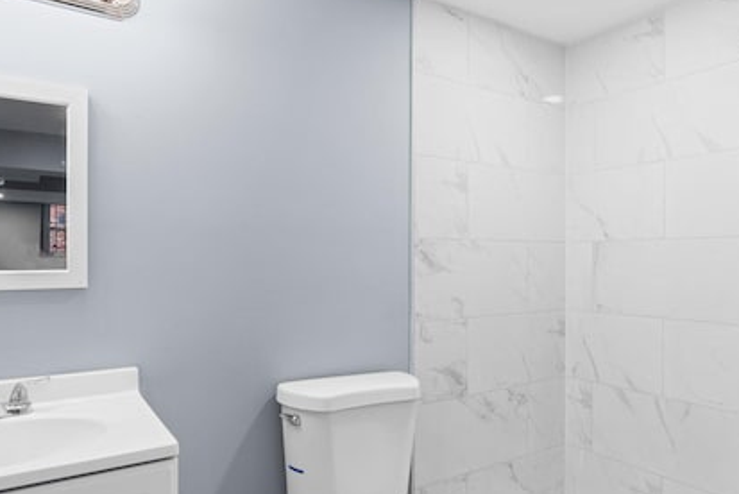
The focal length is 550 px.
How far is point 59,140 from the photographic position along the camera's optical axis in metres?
1.48

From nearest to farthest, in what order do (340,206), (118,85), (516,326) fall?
(118,85), (340,206), (516,326)

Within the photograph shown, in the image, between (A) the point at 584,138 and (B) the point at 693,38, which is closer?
(B) the point at 693,38

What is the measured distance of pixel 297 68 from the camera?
185 cm

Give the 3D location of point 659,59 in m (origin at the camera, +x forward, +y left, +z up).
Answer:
(2.21, -1.16, 0.75)

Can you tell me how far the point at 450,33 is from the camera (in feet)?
7.23

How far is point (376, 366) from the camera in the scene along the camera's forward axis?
1990 mm

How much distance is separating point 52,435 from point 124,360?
27 centimetres

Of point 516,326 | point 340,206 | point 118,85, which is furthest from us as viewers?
point 516,326

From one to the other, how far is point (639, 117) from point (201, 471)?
2125 millimetres

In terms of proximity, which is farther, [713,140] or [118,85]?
[713,140]

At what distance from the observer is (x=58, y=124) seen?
1.47 meters

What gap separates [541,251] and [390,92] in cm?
100

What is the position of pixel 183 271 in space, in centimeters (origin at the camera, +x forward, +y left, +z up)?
(163, 55, -7)

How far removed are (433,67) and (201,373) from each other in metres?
1.41

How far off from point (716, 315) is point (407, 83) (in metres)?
1.44

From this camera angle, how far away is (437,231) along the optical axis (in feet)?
7.03

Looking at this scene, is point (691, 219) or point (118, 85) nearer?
point (118, 85)

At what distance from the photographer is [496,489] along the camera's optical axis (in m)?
2.27

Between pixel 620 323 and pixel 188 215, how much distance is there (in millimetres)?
1790

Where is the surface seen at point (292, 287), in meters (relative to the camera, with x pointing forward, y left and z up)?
(1.82, 0.25, -0.14)

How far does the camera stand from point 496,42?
7.66ft

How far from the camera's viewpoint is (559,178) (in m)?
2.55
